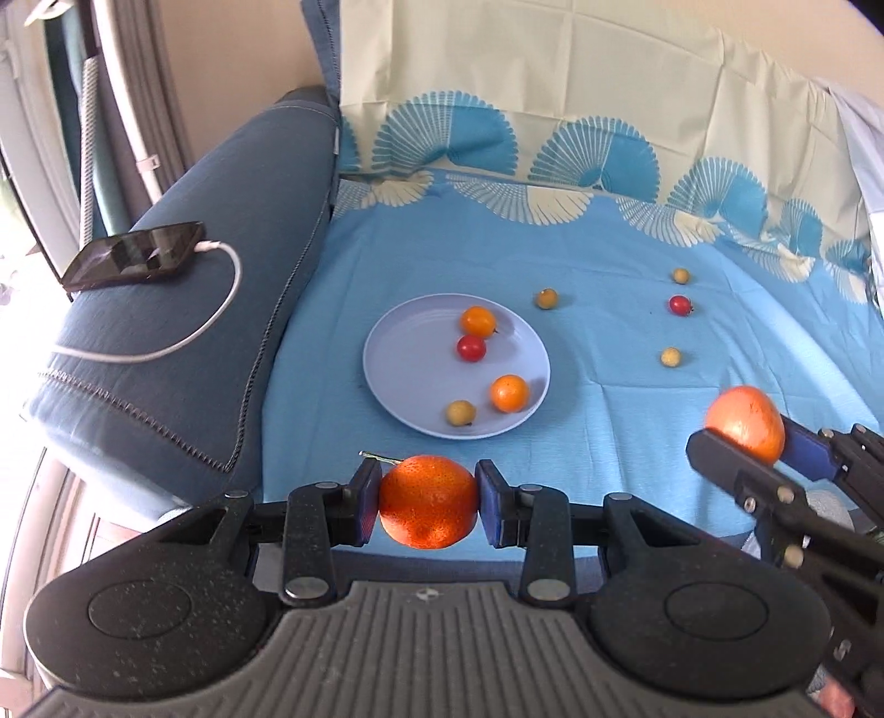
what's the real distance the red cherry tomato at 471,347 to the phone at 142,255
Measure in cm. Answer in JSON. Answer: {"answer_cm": 34.0}
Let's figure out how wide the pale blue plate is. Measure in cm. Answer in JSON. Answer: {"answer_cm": 19.3}
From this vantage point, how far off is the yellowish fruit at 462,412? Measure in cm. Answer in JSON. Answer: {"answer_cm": 38.3}
